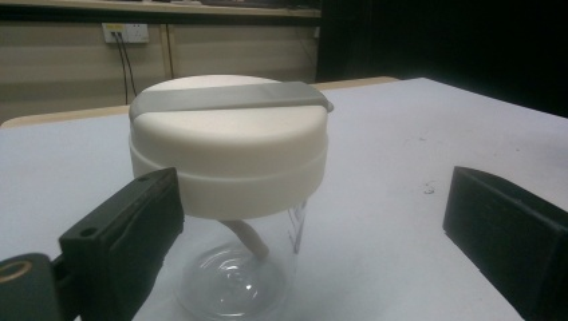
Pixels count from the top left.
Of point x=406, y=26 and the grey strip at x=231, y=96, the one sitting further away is point x=406, y=26.
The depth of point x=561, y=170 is 34.5 centimetres.
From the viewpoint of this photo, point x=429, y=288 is 18.9 centimetres away.
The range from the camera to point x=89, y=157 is 29.5 centimetres.
